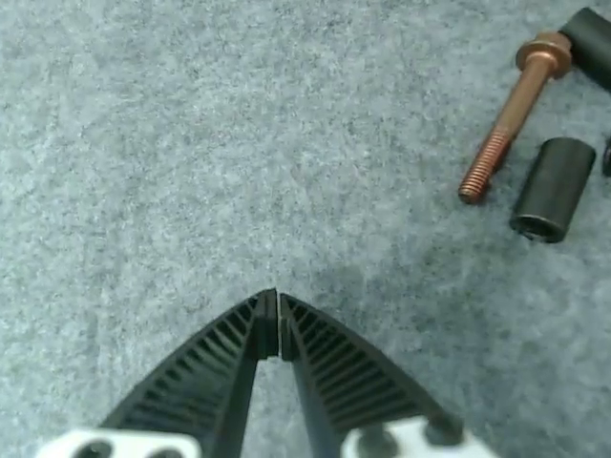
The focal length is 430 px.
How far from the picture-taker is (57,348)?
172 mm

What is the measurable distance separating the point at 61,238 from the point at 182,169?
61mm

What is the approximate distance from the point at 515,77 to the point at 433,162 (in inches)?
2.07

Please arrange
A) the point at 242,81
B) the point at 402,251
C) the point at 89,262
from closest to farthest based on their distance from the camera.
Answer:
the point at 402,251
the point at 89,262
the point at 242,81

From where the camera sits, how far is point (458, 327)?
5.90 inches

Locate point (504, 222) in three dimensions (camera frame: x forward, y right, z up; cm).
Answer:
(16.0, 7.4, 0.2)

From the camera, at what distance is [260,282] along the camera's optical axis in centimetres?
16.8

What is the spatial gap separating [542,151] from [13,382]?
0.722ft

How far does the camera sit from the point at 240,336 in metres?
0.109

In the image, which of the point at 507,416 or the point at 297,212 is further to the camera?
the point at 297,212

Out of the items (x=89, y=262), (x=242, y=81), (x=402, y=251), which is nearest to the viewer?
(x=402, y=251)

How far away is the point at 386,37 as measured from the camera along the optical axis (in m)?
0.201

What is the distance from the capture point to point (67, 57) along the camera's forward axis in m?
0.231

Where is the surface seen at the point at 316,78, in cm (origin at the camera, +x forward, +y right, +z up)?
(19.9, 0.6, 7.0)

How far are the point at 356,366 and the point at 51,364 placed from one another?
0.136 metres

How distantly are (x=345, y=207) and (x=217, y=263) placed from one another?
0.185 ft

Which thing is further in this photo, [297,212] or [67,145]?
[67,145]

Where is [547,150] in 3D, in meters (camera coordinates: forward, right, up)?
(0.154, 0.087, 0.028)

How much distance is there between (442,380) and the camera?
14.5cm

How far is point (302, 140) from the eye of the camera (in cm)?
18.8

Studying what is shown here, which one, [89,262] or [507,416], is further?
[89,262]

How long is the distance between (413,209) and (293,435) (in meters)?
0.093

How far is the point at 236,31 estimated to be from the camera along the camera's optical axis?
21.8 cm
